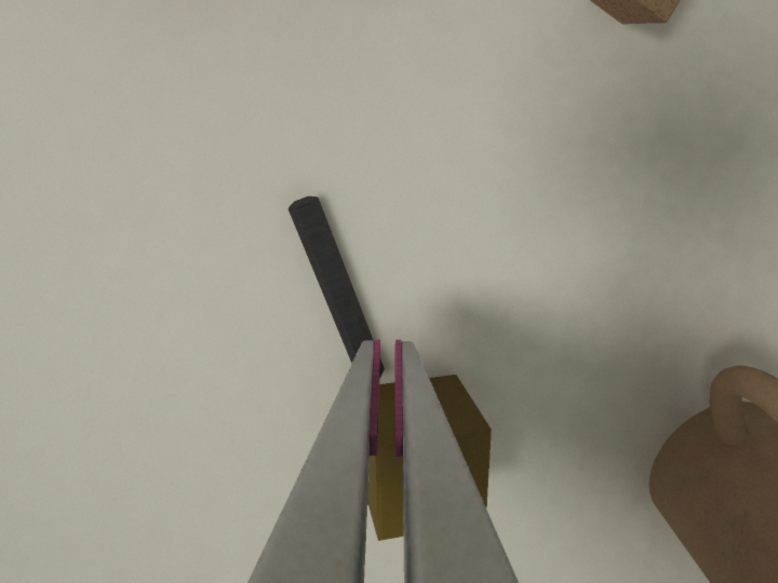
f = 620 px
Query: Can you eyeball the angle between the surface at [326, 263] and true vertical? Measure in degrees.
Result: 90
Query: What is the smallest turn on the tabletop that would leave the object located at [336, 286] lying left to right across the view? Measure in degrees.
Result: 72
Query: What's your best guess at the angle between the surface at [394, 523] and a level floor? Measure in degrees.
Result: 0
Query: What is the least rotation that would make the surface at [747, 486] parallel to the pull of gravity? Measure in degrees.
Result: 5
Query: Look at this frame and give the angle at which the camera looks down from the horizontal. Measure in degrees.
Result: 64
